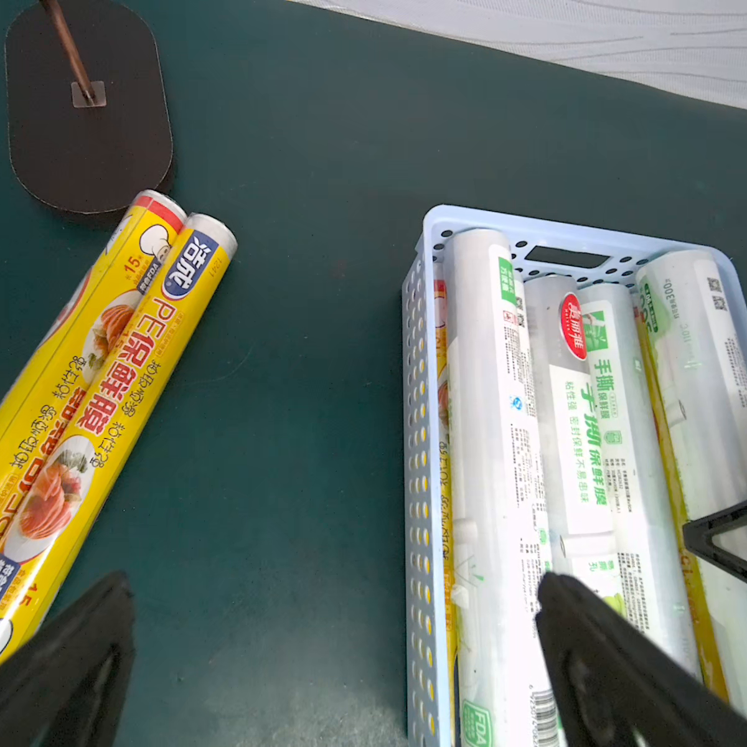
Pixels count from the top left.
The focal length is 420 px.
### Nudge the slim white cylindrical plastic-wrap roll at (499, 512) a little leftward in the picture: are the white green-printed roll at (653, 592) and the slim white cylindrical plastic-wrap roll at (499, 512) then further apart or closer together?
Further apart

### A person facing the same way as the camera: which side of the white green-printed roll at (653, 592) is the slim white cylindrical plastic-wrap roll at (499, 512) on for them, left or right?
Left

